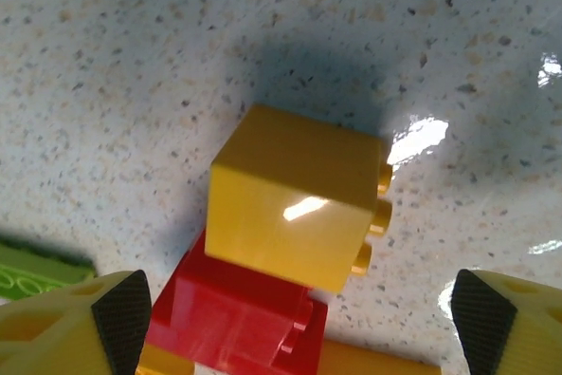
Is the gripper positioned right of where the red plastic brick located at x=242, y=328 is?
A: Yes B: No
A: Yes

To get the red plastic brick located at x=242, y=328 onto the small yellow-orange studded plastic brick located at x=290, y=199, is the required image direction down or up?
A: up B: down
A: up

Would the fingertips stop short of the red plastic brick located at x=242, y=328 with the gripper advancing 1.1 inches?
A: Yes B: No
B: No

